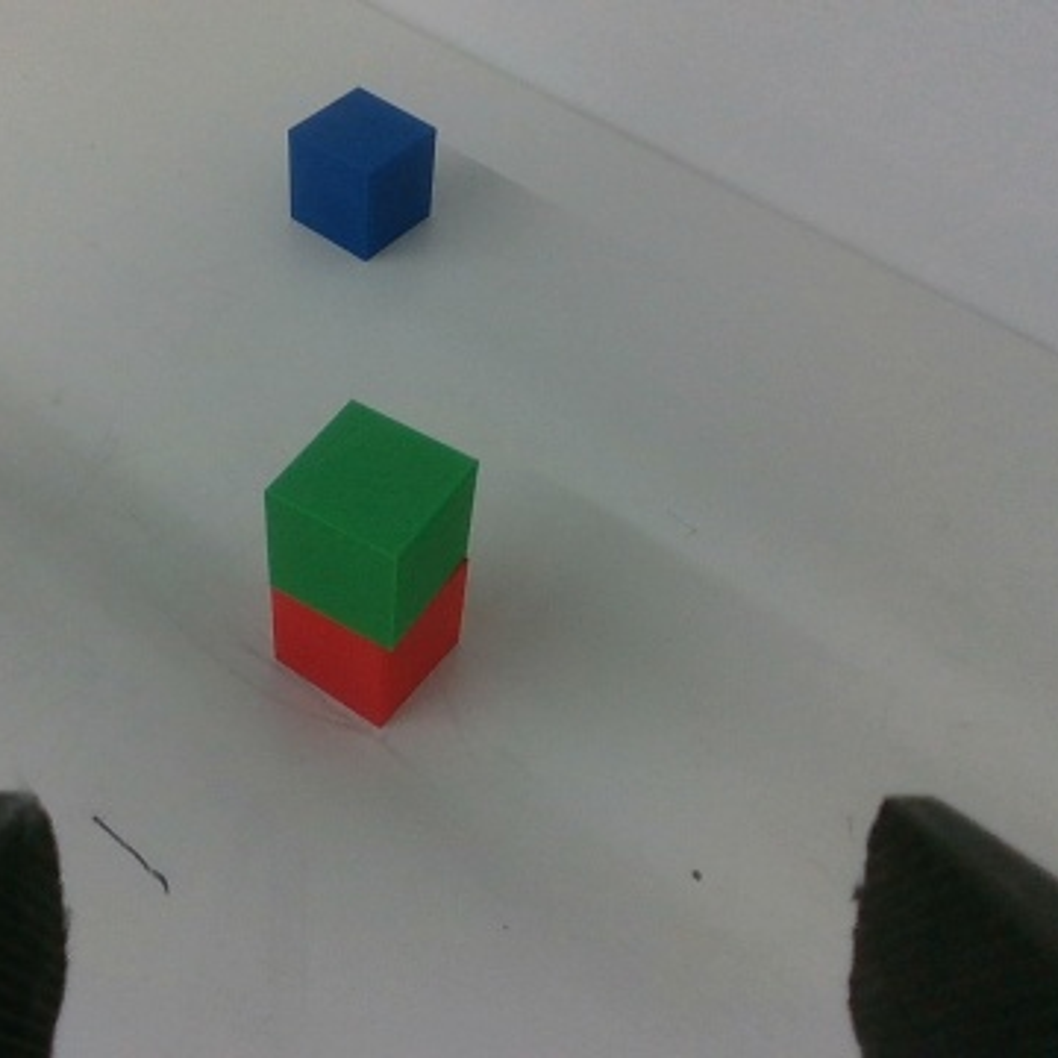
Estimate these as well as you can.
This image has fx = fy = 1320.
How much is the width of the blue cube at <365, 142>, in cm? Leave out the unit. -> 7.9
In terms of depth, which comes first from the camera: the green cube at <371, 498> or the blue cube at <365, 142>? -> green cube
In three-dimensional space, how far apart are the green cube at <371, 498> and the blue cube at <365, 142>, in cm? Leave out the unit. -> 27.0
